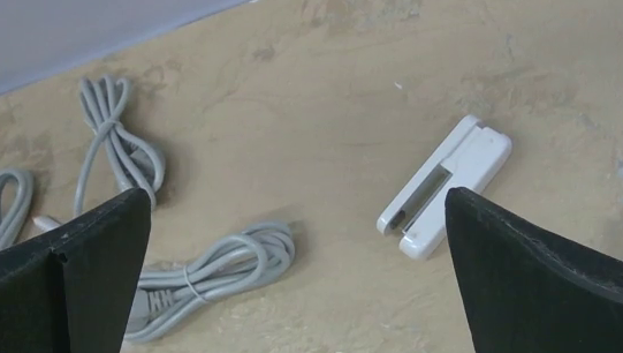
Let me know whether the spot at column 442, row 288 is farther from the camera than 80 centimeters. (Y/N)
N
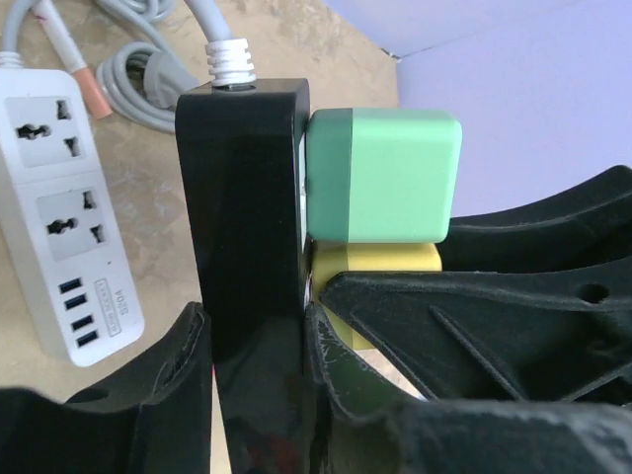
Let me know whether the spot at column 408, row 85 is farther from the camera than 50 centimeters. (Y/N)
Y
